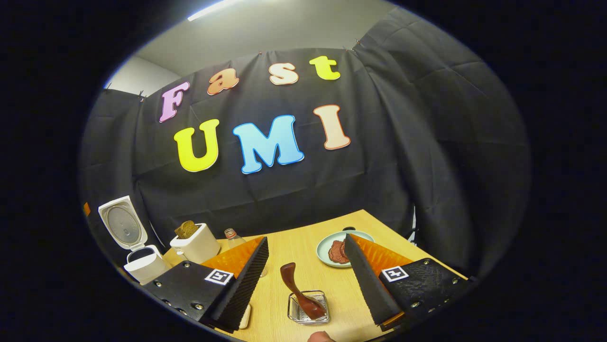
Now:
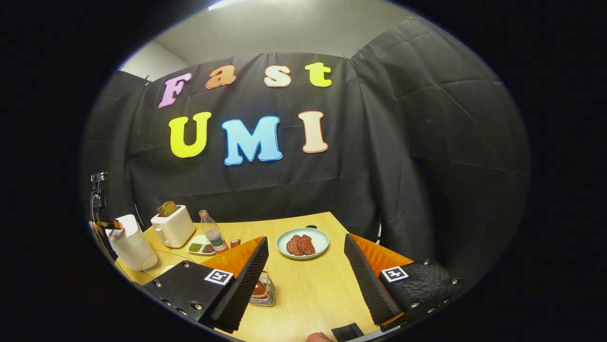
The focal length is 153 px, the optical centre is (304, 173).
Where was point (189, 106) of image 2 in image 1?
[193, 116]
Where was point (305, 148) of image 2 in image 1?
[327, 145]
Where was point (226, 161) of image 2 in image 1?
[244, 170]
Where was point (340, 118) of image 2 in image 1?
[357, 109]
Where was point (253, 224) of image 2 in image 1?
[284, 234]
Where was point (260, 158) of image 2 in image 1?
[280, 162]
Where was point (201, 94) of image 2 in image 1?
[204, 102]
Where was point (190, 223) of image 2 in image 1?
[214, 241]
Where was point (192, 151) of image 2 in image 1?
[205, 164]
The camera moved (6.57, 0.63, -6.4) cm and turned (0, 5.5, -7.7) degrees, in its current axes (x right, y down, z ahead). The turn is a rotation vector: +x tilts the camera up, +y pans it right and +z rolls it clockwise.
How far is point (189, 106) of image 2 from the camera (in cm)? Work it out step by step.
Same point in image 1: (193, 116)
Lens distortion: too large to triangulate
Depth ≈ 69.6 cm
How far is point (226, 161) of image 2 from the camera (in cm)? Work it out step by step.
Same point in image 1: (244, 170)
Lens distortion: too large to triangulate
Depth ≈ 81.0 cm
